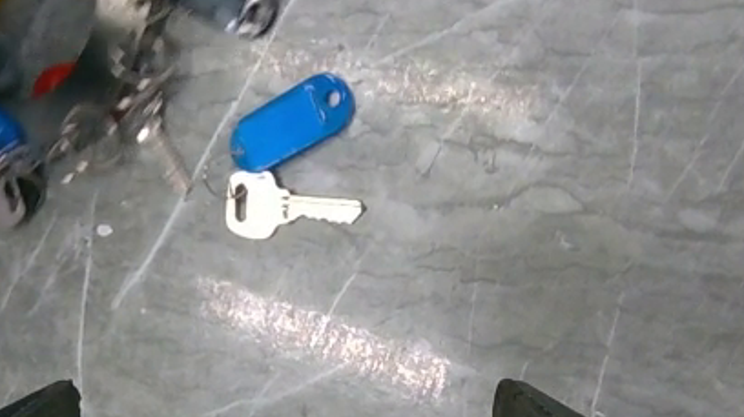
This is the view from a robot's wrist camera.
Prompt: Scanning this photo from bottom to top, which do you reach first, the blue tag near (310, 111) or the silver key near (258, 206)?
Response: The silver key

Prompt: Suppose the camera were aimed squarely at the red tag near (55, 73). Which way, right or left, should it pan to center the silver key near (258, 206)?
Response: Right

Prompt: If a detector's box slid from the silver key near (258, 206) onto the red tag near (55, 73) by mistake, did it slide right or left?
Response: Left

